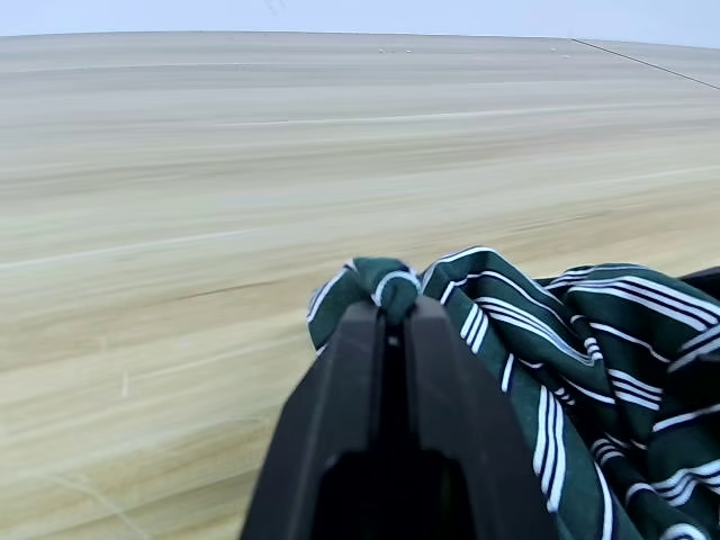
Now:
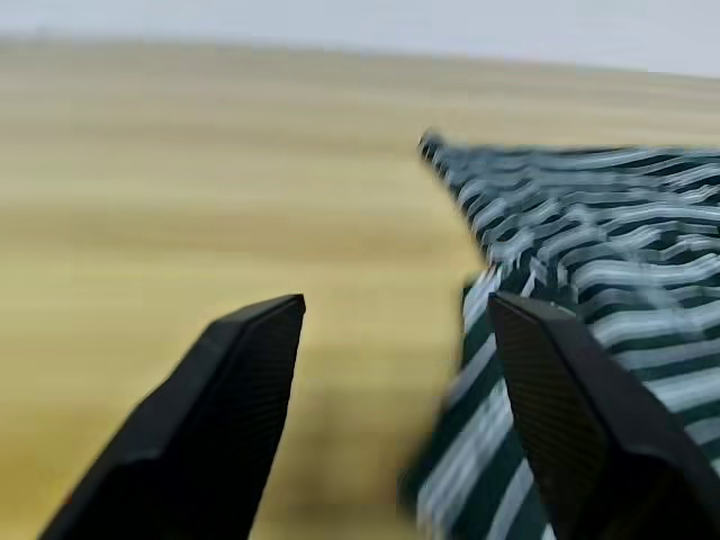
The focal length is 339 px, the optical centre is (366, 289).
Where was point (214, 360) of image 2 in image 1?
on the gripper
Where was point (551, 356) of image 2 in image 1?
on the gripper
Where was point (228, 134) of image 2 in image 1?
out of view
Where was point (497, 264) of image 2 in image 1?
moved
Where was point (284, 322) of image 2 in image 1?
on the gripper
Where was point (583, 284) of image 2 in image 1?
moved
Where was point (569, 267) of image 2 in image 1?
moved
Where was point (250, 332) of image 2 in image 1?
on the gripper
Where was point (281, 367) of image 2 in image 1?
on the gripper
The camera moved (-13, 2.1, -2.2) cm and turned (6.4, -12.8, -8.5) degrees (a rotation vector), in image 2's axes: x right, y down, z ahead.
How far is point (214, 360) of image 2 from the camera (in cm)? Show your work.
Match in image 1: it moves with the camera, so can't triangulate
Depth by eye ≈ 6.1 cm
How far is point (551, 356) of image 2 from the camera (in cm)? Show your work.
Match in image 1: it moves with the camera, so can't triangulate
Depth by eye ≈ 6.4 cm
